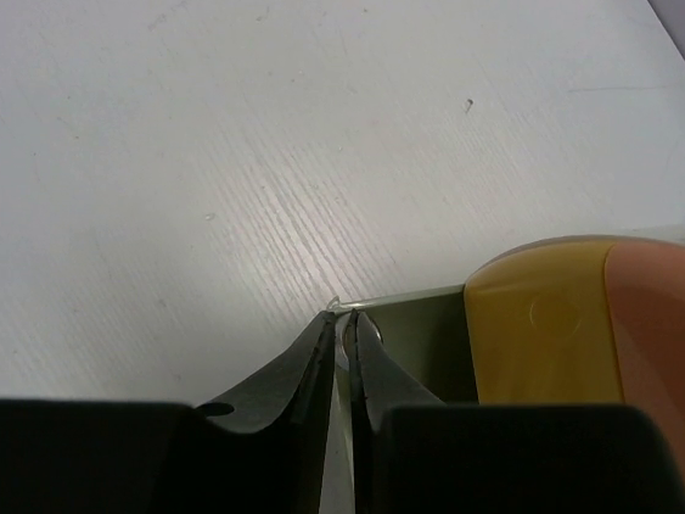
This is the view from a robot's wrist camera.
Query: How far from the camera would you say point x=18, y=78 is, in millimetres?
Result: 269 mm
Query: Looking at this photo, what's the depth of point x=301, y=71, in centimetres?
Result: 29.2 cm
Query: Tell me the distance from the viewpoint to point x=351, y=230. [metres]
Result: 0.282 m
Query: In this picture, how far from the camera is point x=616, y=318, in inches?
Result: 4.0 in
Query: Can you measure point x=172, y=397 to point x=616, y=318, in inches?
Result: 8.8 in
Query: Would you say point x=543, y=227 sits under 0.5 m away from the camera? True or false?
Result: true
